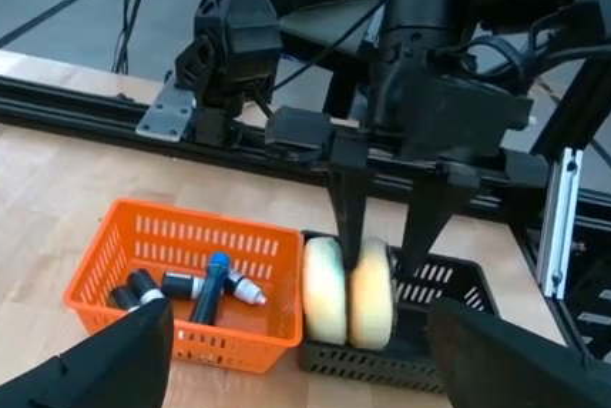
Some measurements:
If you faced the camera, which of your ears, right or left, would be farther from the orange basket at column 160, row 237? left
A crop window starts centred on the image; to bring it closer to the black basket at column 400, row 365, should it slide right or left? right
